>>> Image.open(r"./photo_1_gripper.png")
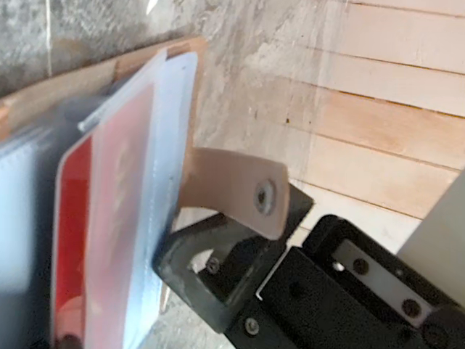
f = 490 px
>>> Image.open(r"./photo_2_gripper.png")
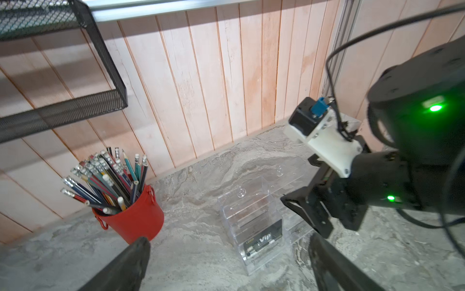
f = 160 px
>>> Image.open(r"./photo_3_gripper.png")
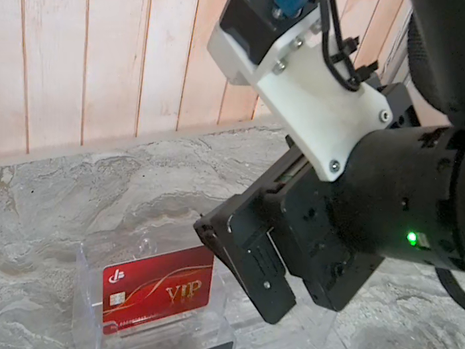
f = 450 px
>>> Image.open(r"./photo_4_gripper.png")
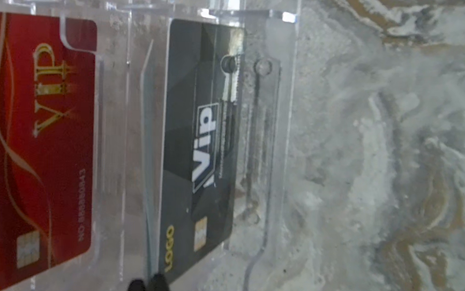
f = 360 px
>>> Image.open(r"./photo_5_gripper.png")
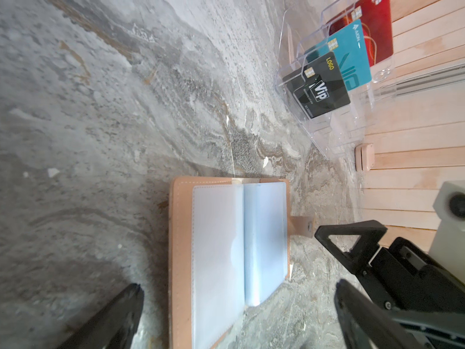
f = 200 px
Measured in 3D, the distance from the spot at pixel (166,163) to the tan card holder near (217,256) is 63 millimetres.
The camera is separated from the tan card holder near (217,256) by 126 millimetres.
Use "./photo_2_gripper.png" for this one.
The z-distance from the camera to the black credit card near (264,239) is 312 millimetres.
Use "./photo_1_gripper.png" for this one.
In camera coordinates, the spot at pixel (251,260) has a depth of 201 millimetres.
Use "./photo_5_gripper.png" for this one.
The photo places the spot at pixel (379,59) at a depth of 226 millimetres.
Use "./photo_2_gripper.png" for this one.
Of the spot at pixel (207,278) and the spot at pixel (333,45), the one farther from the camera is the spot at pixel (333,45).
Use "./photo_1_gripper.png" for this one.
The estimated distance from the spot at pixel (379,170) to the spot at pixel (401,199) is 43 millimetres.
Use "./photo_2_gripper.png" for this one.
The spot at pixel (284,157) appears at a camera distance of 491 millimetres.
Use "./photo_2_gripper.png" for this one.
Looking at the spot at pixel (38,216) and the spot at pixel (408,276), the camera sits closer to the spot at pixel (408,276).
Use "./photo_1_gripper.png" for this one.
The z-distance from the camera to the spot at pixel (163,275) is 172 millimetres.
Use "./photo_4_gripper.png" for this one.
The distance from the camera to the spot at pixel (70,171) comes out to 120 millimetres.
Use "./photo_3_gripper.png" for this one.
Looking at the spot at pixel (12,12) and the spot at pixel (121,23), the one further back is the spot at pixel (121,23).
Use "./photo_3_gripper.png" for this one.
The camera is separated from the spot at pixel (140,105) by 565 millimetres.
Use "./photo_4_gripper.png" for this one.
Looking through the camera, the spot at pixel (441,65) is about 139 millimetres away.
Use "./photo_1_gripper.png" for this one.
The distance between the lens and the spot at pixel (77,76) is 100 millimetres.
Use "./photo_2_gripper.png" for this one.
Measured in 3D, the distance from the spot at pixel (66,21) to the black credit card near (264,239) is 419 millimetres.
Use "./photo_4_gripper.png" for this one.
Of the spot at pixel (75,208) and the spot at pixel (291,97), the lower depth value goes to the spot at pixel (75,208).
